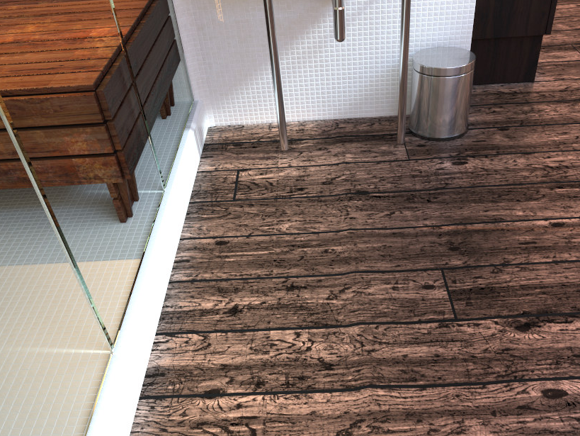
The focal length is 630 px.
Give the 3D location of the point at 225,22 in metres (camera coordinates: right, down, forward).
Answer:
(-0.23, -0.70, 2.31)

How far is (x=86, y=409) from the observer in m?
1.18

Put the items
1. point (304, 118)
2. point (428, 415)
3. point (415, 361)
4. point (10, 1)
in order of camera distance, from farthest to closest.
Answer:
point (304, 118) → point (415, 361) → point (428, 415) → point (10, 1)

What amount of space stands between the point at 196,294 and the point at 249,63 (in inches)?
41.8

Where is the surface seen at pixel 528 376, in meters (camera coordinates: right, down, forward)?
(0.53, 0.35, 1.37)

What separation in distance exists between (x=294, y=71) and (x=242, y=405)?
1.43 meters

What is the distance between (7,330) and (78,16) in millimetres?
707

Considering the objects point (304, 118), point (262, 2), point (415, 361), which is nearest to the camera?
point (415, 361)

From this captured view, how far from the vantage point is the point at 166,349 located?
5.04 feet

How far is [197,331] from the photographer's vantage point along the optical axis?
5.18 ft

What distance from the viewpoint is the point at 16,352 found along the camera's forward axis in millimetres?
945

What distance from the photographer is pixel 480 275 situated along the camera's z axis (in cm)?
167

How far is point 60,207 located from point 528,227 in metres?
1.31

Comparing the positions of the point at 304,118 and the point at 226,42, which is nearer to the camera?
the point at 226,42

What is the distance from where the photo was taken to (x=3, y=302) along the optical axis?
919 millimetres

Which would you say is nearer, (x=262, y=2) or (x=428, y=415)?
(x=428, y=415)

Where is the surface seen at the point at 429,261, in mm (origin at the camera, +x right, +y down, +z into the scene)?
(389, 120, 1734)

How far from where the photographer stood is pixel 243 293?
168cm

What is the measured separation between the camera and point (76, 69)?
129 cm

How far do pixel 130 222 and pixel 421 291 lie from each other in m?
0.76

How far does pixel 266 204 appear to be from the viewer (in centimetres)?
204

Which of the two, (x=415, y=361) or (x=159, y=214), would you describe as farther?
(x=159, y=214)

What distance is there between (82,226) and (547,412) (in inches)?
40.5
